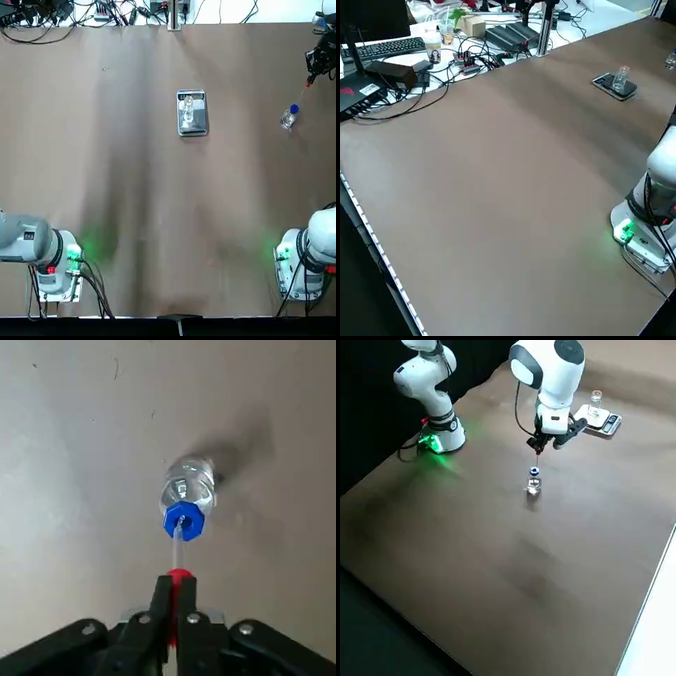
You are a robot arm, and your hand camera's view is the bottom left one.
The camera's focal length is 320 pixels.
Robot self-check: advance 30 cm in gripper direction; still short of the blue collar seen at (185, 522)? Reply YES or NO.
NO
